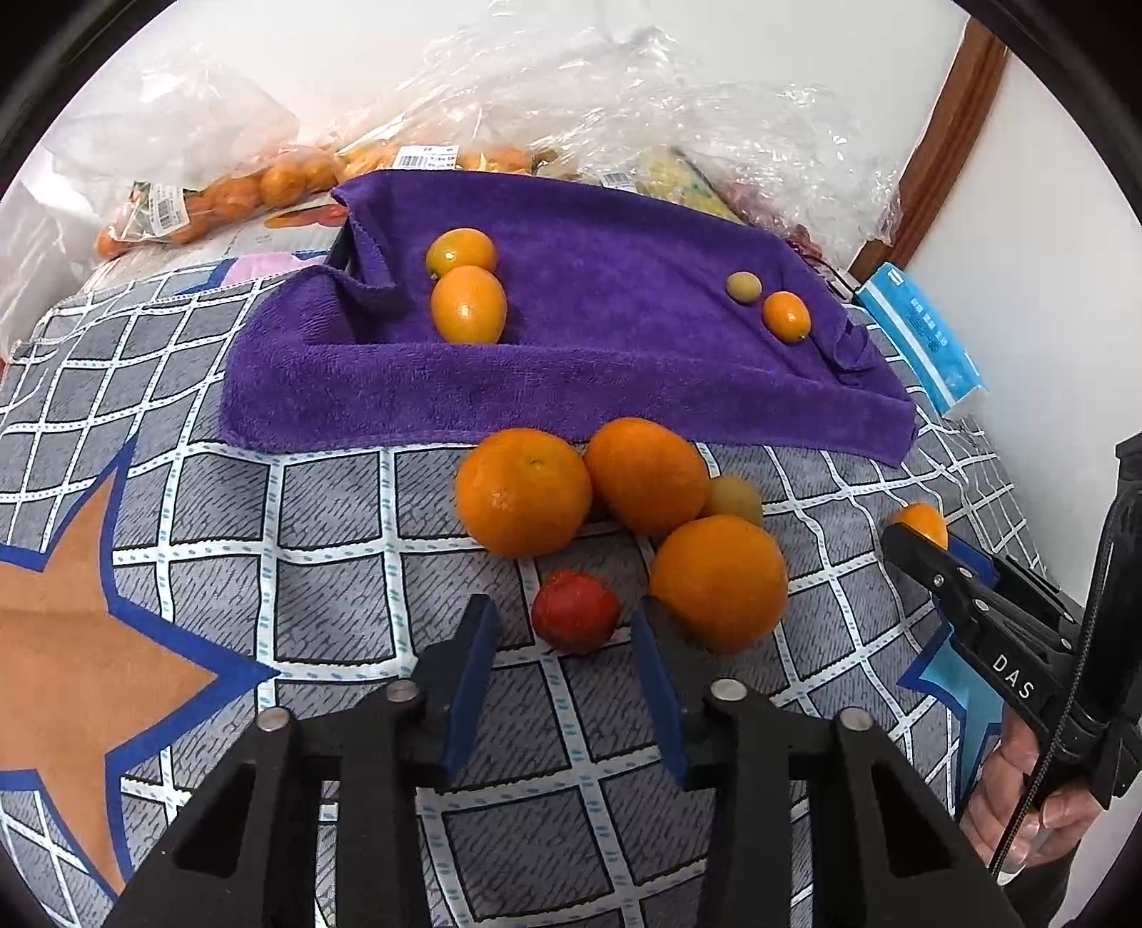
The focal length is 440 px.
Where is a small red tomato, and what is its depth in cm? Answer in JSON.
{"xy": [577, 610], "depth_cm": 11.3}
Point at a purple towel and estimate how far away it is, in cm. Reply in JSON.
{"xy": [624, 320], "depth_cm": 21.7}
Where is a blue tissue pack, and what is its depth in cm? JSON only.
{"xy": [893, 301], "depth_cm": 30.5}
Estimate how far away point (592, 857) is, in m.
0.085
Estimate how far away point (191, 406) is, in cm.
12.6
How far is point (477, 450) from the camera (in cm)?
12.6
